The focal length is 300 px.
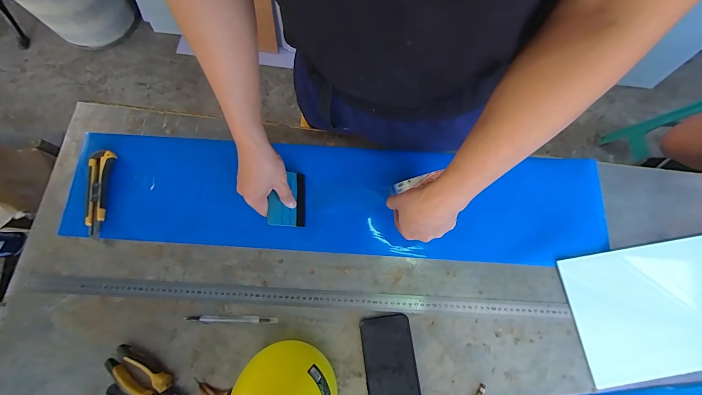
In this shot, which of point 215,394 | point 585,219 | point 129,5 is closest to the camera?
point 215,394

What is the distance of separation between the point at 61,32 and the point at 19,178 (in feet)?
3.625

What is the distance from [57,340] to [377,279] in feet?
1.747

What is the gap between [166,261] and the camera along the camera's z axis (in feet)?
1.738

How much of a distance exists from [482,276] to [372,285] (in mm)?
190

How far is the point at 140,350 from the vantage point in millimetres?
493

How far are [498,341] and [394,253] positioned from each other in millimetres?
221

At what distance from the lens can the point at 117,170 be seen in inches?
22.01

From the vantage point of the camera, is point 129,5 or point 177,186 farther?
point 129,5

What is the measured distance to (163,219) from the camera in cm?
54.8

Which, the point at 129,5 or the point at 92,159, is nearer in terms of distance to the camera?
the point at 92,159

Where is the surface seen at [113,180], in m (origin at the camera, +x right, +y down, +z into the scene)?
(-0.432, -0.031, 0.554)

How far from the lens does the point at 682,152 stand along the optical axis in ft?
2.622

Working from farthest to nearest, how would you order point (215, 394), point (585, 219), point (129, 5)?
point (129, 5), point (585, 219), point (215, 394)

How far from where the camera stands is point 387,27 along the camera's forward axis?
267 millimetres

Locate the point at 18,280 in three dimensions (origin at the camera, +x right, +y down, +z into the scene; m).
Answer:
(-0.567, 0.142, 0.520)

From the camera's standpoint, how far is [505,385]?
487mm

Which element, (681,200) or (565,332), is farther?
(681,200)

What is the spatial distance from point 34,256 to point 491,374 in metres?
0.793

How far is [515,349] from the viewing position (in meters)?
0.499

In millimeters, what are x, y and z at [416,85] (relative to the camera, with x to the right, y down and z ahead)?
(74, -126, 345)

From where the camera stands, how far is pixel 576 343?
50.5cm

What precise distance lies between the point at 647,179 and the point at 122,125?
101.2 cm
